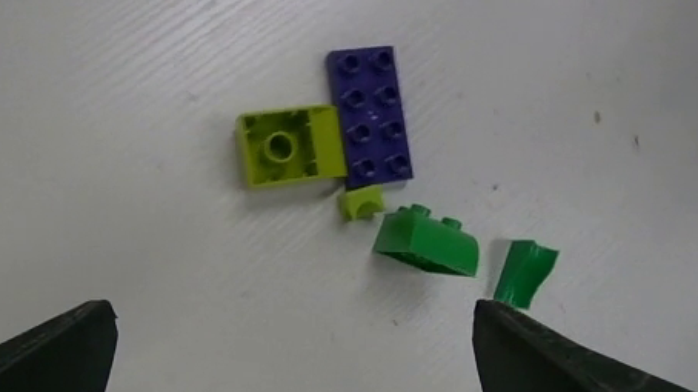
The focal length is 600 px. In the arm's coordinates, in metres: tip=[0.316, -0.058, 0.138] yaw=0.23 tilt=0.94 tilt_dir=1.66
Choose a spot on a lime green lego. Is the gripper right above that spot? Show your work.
Lime green lego: at (289, 146)
Where the gripper would land: (247, 295)
Gap right in the image ≈ 0.017 m
Gap up in the image ≈ 0.065 m
Image right, in the arm's axes = (cos(yaw), sin(yaw)) = (cos(0.23), sin(0.23)) = (0.974, 0.228)
Image up, in the arm's axes = (-sin(yaw), cos(yaw)) = (-0.228, 0.974)
Move = gap right * image right + gap up * image up = 0.017 * (0.974, 0.228) + 0.065 * (-0.228, 0.974) = (0.002, 0.067) m
Goal = tip + move = (0.316, -0.058) + (0.002, 0.067) = (0.318, 0.009) m
Distance to move = sqrt(0.002^2 + 0.067^2) = 0.067 m
Lined up (within 0.02 m)? 0.067 >= 0.02, so no
